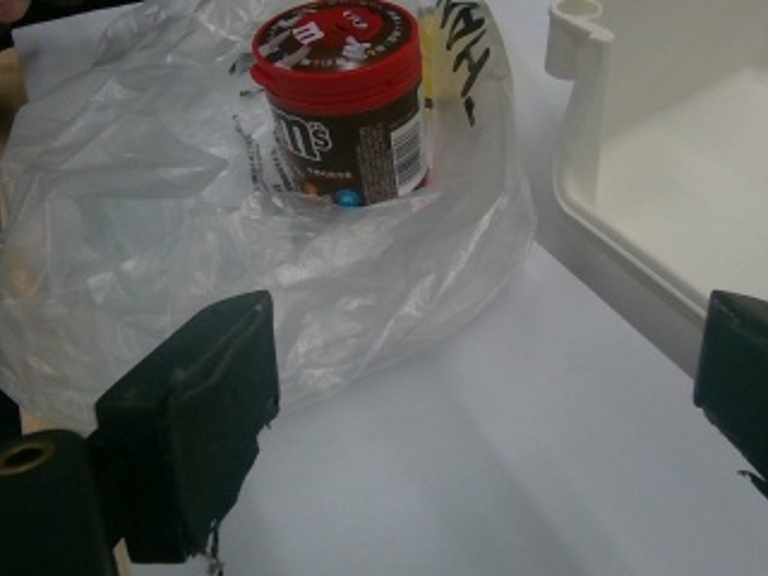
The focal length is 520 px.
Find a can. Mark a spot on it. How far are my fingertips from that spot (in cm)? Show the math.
Where the fingertips would meet: pixel (481, 327), depth ≈ 11.2 cm
Can: pixel (337, 49), depth ≈ 18.8 cm
Forward = object depth − fingertip depth = 18.8 − 11.2 = 7.6 cm
Right of the fingertips ≈ -4.6 cm
Down from the fingertips ≈ -9.5 cm
Distance = √(forward² + right² + down²) = √(7.6² + (-4.6)² + (-9.5)²) = 13.0 cm
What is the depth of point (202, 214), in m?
0.191
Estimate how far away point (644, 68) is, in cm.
24.3
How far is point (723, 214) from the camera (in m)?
0.232
